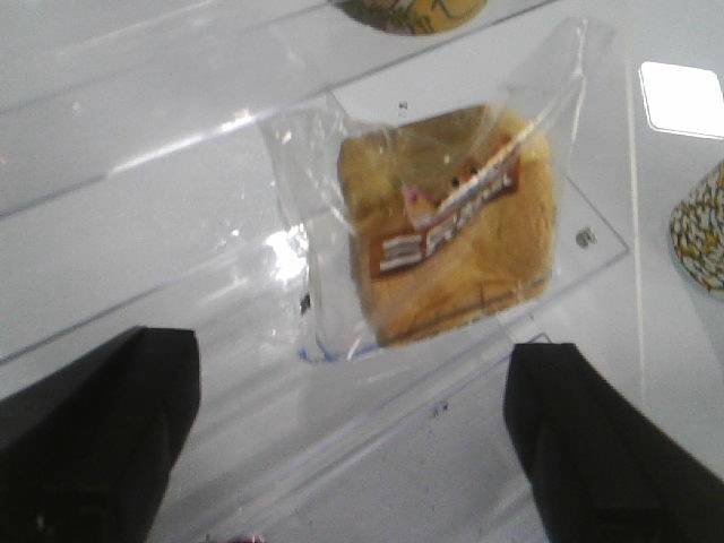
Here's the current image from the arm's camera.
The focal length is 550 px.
- If you stretched a string from the surface at (17, 27) straight to the surface at (28, 231), how long would it be?
- I get 17.9 centimeters.
- From the camera, how far is the surface at (234, 519)?
- The camera is 28.2 centimeters from the surface at (234, 519).
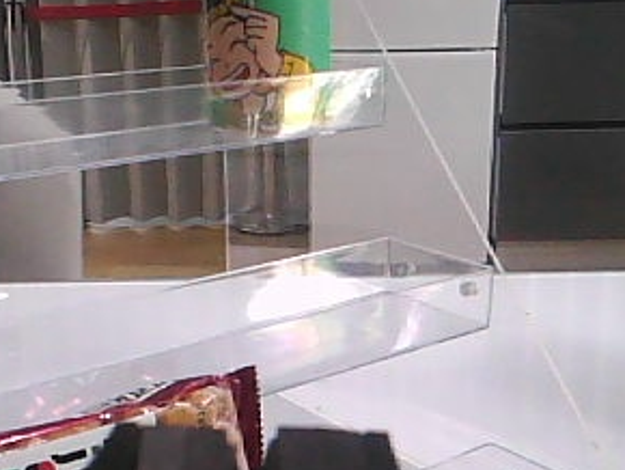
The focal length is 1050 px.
- If you stretched a string from the surface at (302, 402) straight to the surface at (518, 320), how long would it be?
- I get 22.8 centimeters.
- From the camera, how far is the surface at (302, 402)?
- The camera is 68.0 centimeters from the surface at (302, 402).
